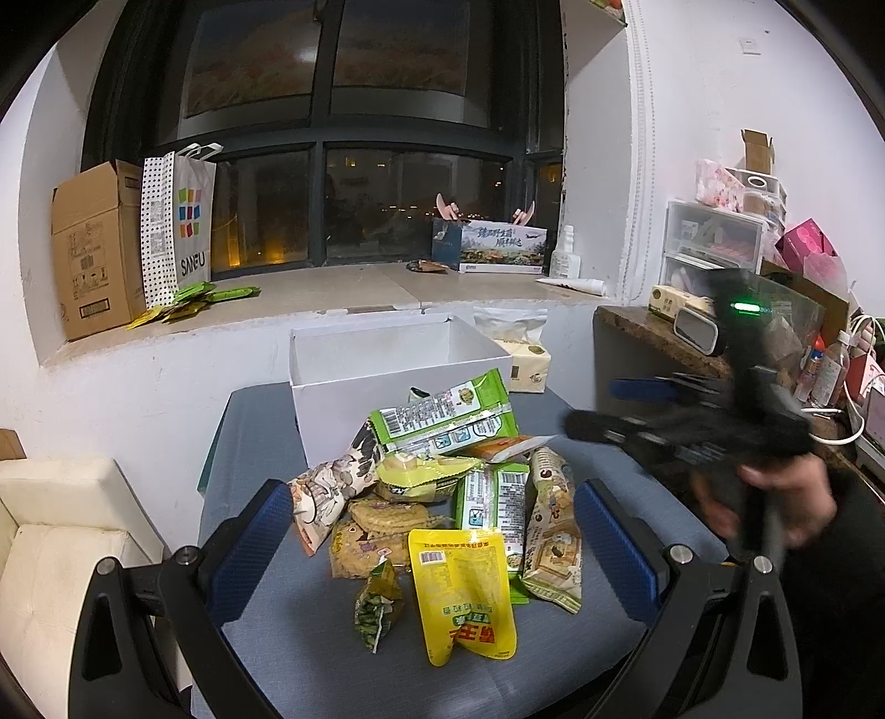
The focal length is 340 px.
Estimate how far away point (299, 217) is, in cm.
93.6
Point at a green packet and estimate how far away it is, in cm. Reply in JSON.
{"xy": [443, 423], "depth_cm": 36.4}
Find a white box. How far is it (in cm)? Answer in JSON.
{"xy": [370, 350], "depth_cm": 57.9}
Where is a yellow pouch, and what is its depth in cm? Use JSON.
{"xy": [459, 567], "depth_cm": 25.7}
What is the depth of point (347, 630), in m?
0.22
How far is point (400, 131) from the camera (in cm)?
87.5
